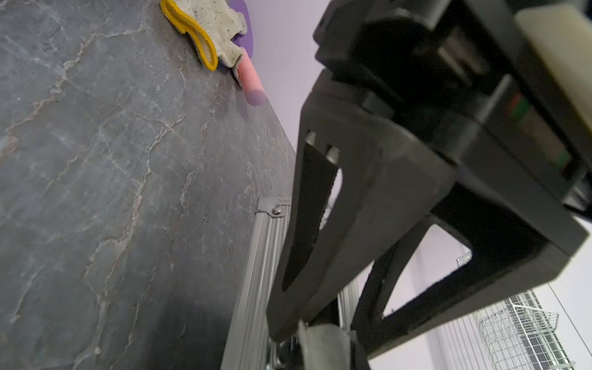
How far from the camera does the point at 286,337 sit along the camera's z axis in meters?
0.10

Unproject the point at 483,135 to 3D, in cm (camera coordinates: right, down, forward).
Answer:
(4.0, -1.0, 5.8)

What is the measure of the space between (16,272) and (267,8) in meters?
0.47

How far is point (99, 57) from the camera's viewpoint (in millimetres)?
218

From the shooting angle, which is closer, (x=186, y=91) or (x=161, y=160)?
(x=161, y=160)

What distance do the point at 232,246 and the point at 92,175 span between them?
14.2 cm

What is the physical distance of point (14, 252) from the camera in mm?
143

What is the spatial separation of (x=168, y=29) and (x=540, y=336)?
731 mm

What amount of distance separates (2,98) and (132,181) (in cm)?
7.3

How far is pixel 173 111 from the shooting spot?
276 millimetres

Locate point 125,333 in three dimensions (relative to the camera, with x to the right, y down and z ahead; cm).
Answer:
(-9.9, 8.2, 17.7)

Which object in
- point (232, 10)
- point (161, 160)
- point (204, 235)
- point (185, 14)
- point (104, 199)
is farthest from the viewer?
point (232, 10)

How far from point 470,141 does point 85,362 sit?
0.20 meters

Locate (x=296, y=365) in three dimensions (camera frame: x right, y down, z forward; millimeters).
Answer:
(1, 48, 80)

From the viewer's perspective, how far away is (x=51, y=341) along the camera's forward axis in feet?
0.47

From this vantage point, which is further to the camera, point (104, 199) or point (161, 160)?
point (161, 160)

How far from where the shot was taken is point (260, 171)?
1.363ft

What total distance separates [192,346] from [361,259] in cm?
19.4

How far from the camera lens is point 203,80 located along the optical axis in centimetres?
33.8

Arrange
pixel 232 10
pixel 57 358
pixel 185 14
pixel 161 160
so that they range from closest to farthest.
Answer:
1. pixel 57 358
2. pixel 161 160
3. pixel 185 14
4. pixel 232 10

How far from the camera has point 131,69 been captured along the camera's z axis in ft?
0.80

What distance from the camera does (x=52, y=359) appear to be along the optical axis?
14.3cm

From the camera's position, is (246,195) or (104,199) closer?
(104,199)
